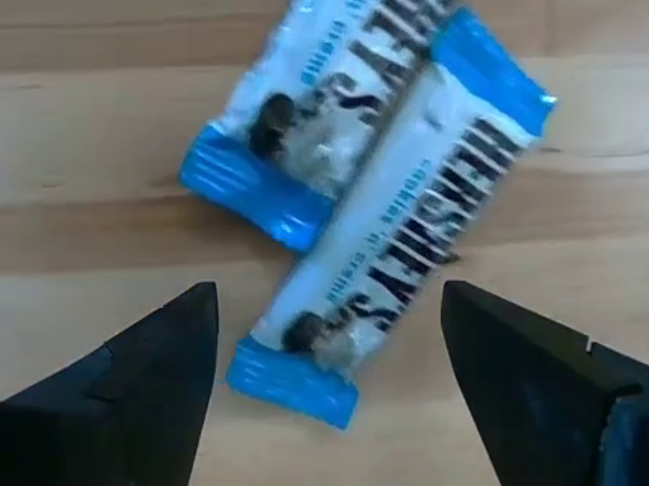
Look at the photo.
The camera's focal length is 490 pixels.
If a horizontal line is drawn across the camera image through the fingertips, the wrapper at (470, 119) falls above it.
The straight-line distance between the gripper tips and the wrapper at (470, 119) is 2 inches.
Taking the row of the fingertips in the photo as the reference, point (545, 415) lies below it.
